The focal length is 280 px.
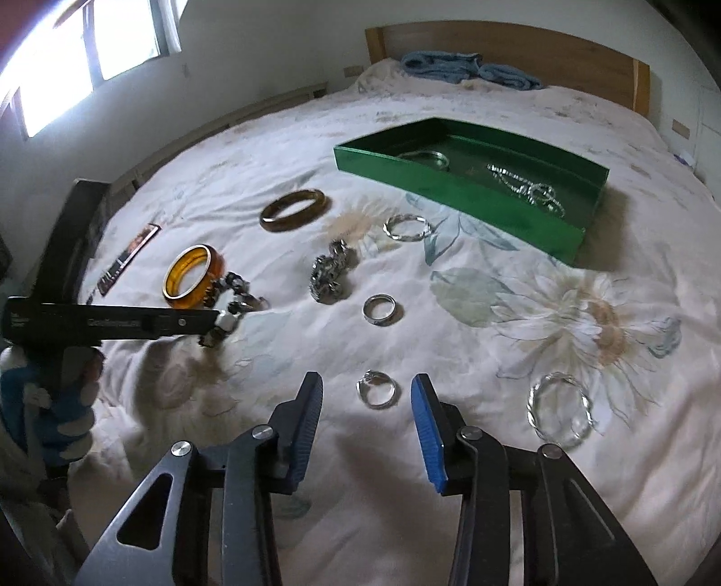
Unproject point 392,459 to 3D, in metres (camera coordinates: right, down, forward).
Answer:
(0.011, 0.068, 0.111)

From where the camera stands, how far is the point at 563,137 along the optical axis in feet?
1.306

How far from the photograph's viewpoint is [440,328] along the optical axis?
0.500 ft

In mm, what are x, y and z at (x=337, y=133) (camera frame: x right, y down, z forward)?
(-60, -355, 486)

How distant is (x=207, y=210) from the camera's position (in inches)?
13.27

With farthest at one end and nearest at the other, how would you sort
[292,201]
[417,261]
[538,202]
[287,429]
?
[292,201]
[538,202]
[417,261]
[287,429]

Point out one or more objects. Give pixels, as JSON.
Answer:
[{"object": "small silver ring", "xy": [377, 390]}, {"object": "blue towel", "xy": [469, 72]}, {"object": "twisted silver bangle", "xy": [408, 228]}, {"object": "clear twisted bangle", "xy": [561, 415]}, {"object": "brown bangle", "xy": [295, 210]}, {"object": "dark card", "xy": [129, 257]}]

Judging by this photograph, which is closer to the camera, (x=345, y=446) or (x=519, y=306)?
(x=345, y=446)

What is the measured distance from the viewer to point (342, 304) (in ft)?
0.585

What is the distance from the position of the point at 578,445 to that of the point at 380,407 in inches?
4.12

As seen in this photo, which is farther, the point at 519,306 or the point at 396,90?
the point at 396,90

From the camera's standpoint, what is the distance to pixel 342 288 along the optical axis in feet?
0.620

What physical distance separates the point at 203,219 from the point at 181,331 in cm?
23.2

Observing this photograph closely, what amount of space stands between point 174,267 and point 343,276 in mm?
207

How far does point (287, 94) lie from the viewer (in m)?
1.465

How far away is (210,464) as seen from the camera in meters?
0.063

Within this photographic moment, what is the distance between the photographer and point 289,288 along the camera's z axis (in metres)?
0.198

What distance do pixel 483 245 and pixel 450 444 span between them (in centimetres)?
16.3
